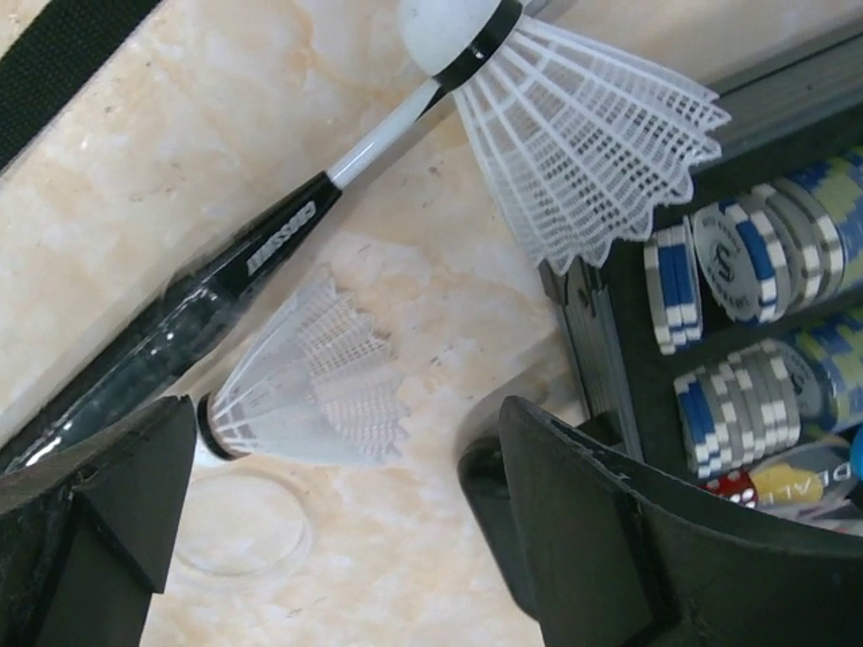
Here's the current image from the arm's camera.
- Which direction, left or right, would a camera pan that heads toward the racket handle at [246, 256]?
= left
- If the items were numbered upward starting from the bottom of the picture, which of the shuttlecock at [310, 391] or the racket handle at [246, 256] gets the larger number?
= the racket handle
- Does the right half of the photo contain less or more of the racket handle at [246, 256] than the left half?
= less
